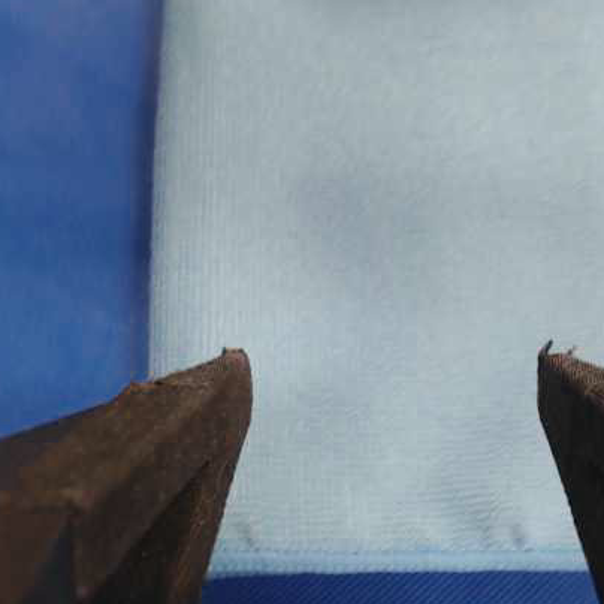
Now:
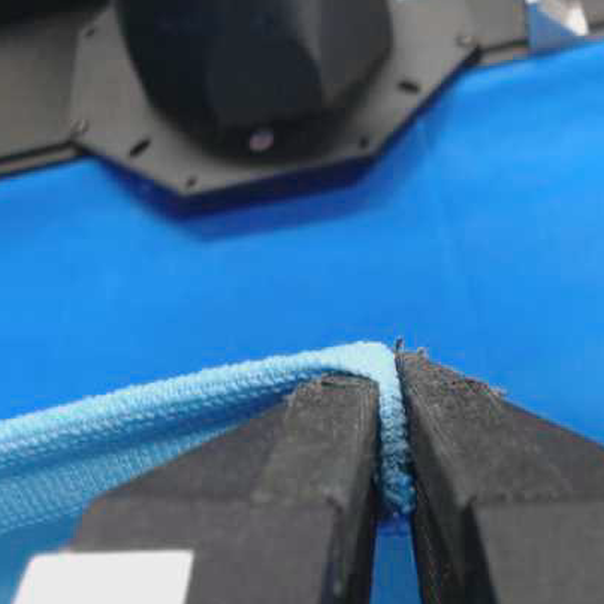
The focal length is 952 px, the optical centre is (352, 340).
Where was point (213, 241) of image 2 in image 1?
out of view
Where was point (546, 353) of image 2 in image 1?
out of view
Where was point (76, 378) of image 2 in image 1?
out of view
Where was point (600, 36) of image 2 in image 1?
out of view
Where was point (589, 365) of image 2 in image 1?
out of view
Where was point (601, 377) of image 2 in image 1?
out of view
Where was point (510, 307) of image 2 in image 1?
out of view
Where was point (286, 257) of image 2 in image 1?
out of view
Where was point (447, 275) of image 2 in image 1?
out of view
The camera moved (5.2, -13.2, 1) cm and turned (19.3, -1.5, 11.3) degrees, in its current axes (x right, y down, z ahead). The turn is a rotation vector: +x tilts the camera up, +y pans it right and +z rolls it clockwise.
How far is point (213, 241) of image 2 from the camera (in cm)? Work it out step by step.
In image 1: out of view, so can't triangulate
Depth ≈ 40.6 cm
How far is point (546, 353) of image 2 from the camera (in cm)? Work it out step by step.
In image 1: out of view, so can't triangulate
Depth ≈ 34.6 cm
